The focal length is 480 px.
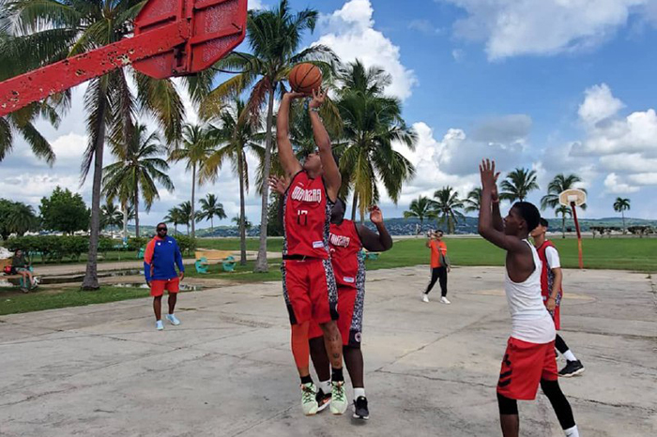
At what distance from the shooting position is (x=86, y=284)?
46.6 feet

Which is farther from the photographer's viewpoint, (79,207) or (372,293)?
(79,207)

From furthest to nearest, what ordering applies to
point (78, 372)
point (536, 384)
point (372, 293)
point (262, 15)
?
1. point (262, 15)
2. point (372, 293)
3. point (78, 372)
4. point (536, 384)

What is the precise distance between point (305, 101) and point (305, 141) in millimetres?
8730

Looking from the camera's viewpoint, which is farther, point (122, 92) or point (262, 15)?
point (262, 15)

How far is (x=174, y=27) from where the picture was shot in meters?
5.41

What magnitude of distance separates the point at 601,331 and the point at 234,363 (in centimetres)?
591

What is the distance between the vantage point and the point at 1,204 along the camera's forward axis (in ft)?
199

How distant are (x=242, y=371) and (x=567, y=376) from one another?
3565 millimetres

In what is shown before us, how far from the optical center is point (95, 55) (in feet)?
15.2

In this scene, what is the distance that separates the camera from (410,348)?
6.50 m

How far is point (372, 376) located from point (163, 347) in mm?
3145

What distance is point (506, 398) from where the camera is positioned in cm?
315

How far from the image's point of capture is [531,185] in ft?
227

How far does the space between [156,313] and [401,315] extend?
4491 mm

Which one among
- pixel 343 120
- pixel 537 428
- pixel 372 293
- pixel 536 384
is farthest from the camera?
pixel 343 120

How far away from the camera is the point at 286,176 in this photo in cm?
413

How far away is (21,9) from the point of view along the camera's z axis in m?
11.9

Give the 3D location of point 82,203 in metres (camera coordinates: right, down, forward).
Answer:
(-26.63, -1.67, 52.09)

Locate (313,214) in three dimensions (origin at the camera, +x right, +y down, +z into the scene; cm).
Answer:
(-13, -3, 391)

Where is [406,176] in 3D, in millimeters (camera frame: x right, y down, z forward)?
(4561, -2431, 28047)

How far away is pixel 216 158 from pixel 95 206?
422 inches

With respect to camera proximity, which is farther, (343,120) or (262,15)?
(343,120)
